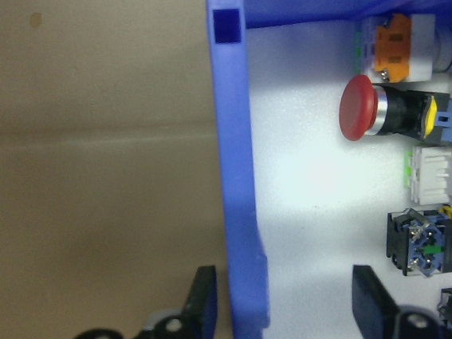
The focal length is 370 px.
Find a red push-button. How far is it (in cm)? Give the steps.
Pixel: (356, 107)
Endpoints: (352, 140), (363, 75)
Apparent size = √((363 - 352)² + (140 - 75)²) = 66 px
Actual size ≈ 3.9 cm
Distance = focal length × actual size / apparent size = 370 × 3.9 / 66 = 21.9 cm
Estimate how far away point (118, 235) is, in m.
0.243
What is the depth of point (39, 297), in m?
0.246
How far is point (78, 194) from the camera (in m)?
0.236
